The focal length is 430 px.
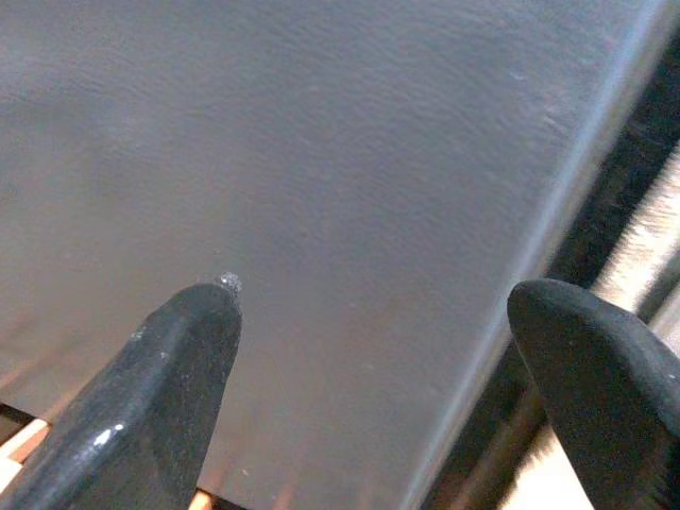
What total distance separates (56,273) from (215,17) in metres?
0.153

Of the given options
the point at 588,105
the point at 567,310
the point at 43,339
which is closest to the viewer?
the point at 567,310

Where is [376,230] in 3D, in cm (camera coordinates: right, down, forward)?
(1.2, -0.9, 15.9)

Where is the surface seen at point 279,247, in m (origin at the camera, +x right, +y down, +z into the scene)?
(-0.025, -0.003, 0.173)

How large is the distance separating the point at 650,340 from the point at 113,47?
0.182m

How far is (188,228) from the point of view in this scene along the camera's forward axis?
0.182 m

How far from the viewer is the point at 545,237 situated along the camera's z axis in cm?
14.6

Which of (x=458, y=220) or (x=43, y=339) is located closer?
(x=458, y=220)

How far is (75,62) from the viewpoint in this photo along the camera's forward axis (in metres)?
0.163

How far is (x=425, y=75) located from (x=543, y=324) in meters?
0.084

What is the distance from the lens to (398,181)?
0.149 meters

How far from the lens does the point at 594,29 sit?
11.7 cm

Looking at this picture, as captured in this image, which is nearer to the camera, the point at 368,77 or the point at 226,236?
the point at 368,77

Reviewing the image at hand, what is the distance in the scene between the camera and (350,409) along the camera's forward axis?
7.88 inches

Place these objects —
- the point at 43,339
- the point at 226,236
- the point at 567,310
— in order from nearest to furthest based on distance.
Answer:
the point at 567,310 → the point at 226,236 → the point at 43,339

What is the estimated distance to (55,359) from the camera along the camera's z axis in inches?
9.83

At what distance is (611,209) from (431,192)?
2.23 inches

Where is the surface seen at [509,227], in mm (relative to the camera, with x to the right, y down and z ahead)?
(56, -9, 147)

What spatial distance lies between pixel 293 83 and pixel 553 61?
0.079m

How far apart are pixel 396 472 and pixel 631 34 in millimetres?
199

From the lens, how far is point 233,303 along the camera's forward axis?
0.292 ft

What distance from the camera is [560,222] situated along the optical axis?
0.470 feet
